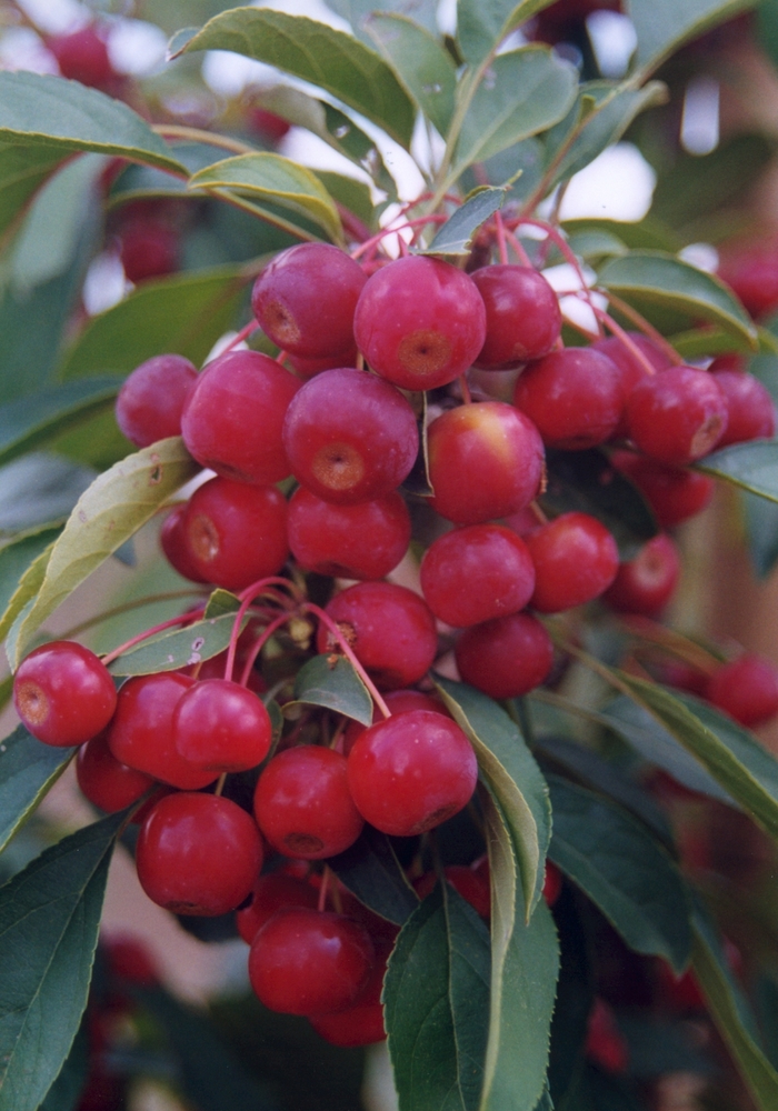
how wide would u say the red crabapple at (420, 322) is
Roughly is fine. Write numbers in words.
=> two centimetres
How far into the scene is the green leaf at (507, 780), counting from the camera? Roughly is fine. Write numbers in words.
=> twenty-two centimetres
